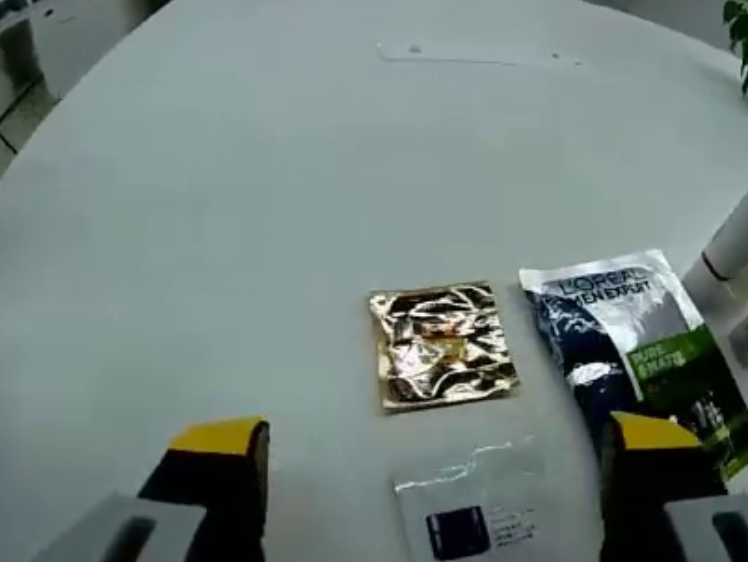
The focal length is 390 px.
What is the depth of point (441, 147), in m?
0.293
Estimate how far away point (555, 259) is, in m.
0.229
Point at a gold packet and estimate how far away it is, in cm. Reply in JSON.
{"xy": [441, 337], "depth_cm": 18.8}
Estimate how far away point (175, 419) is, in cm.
14.0
